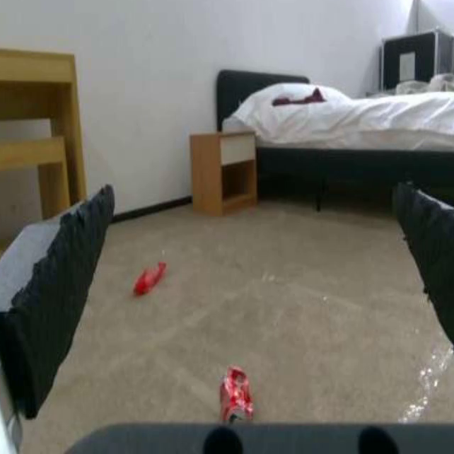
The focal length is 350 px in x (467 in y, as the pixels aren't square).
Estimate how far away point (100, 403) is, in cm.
85.0
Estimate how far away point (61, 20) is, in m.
2.113
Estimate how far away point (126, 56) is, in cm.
241.9
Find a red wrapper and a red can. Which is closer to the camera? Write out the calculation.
Red wrapper: pixel (148, 276), depth ≈ 143.7 cm
Red can: pixel (236, 391), depth ≈ 79.1 cm
Depths: 79.1 < 143.7
Closer to the camera: red can
